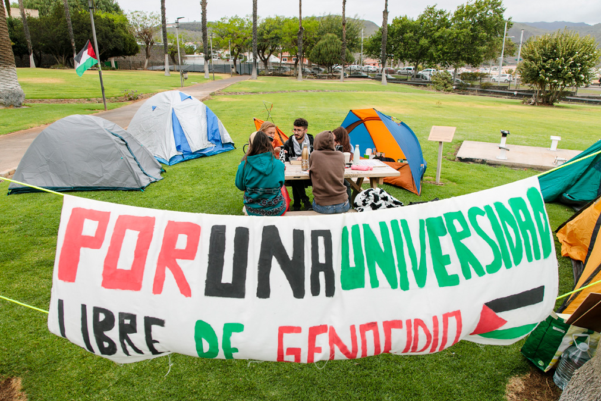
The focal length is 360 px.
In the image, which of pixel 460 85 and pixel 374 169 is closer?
pixel 374 169

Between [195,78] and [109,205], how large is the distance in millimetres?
40957

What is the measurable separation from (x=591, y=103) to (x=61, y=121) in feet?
120

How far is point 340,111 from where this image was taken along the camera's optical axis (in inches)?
683

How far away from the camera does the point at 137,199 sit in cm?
648

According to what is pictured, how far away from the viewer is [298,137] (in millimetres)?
6466

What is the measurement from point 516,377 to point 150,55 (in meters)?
69.2

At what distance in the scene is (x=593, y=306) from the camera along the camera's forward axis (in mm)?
2286

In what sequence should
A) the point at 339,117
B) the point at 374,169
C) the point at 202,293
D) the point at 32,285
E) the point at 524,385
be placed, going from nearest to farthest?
the point at 202,293 → the point at 524,385 → the point at 32,285 → the point at 374,169 → the point at 339,117

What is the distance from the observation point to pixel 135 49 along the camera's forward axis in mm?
49380

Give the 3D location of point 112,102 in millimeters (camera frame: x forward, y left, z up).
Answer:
(19183, 10071, 5240)

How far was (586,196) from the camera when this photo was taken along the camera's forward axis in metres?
5.91

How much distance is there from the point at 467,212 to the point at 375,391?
155cm

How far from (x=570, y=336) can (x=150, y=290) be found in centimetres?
290

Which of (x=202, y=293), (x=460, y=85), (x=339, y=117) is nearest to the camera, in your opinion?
(x=202, y=293)

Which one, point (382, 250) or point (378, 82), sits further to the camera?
point (378, 82)

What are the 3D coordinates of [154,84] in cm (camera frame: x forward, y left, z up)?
(2910, 1185, 940)

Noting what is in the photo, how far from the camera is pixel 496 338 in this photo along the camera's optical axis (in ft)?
7.32

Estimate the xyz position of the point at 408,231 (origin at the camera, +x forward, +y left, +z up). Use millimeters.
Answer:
(2167, -652, -189)

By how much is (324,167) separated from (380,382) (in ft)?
8.23

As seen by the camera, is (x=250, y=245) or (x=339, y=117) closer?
(x=250, y=245)

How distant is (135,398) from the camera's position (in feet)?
8.77

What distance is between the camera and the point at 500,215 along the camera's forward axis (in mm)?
2310
